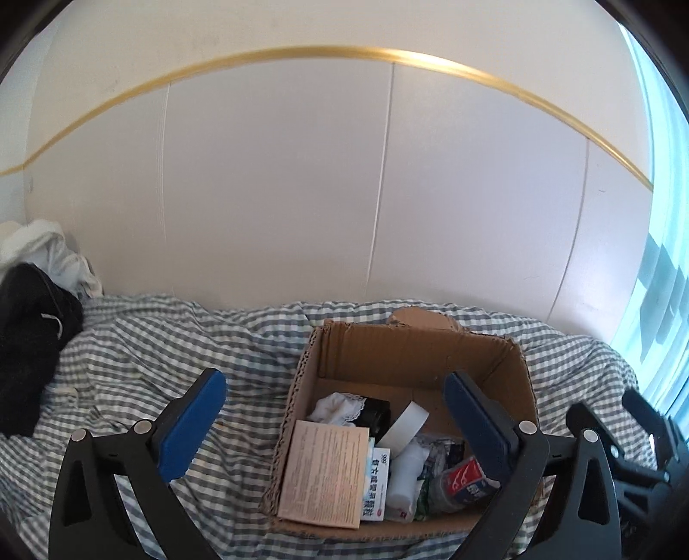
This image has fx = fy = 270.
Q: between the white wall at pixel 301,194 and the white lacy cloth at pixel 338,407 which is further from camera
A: white wall
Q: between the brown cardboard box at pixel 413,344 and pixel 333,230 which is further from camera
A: pixel 333,230
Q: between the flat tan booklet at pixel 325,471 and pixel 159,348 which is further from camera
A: pixel 159,348
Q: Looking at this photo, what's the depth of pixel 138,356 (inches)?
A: 13.7
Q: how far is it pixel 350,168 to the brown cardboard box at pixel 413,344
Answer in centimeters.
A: 26.1
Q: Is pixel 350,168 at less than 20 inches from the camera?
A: Yes
